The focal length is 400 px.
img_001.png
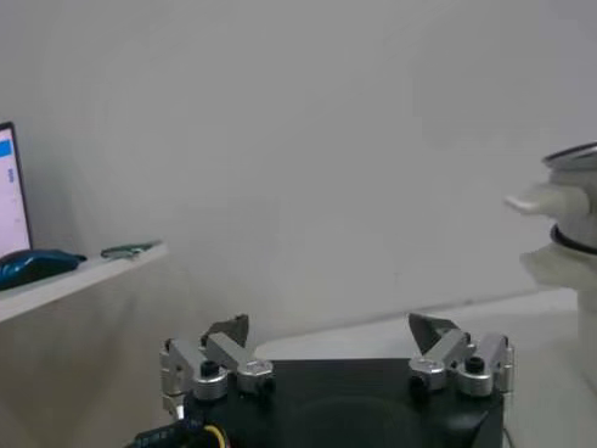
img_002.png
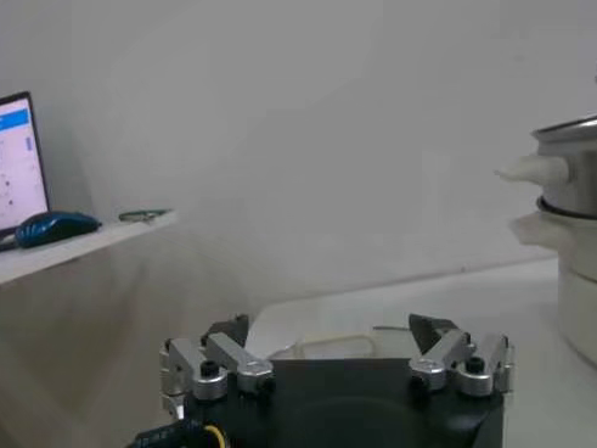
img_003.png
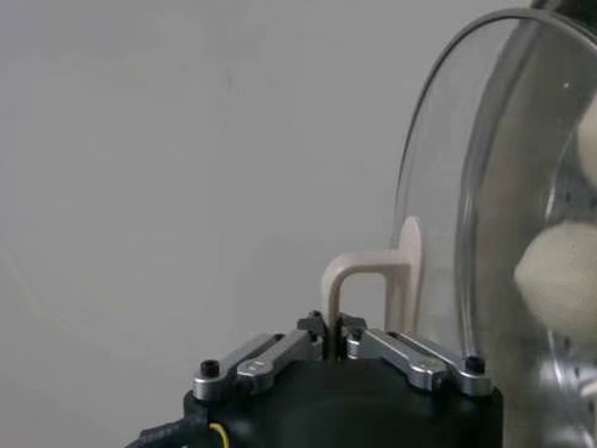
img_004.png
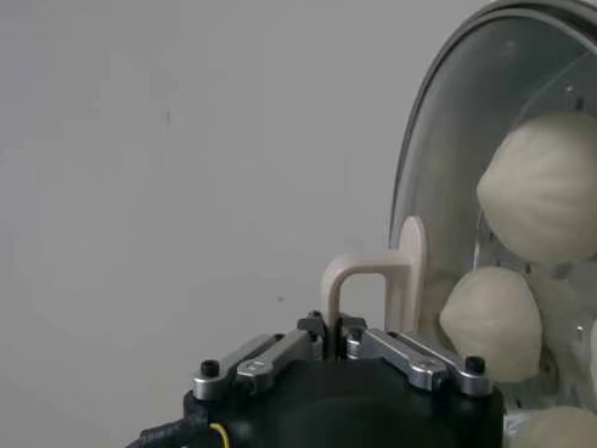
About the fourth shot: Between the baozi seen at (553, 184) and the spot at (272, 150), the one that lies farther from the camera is the spot at (272, 150).
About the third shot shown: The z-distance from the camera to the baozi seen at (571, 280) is 24 centimeters.
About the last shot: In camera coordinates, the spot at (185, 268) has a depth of 51 centimeters.
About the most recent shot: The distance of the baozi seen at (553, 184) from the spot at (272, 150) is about 36 centimeters.
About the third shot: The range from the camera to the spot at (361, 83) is 49 centimeters.
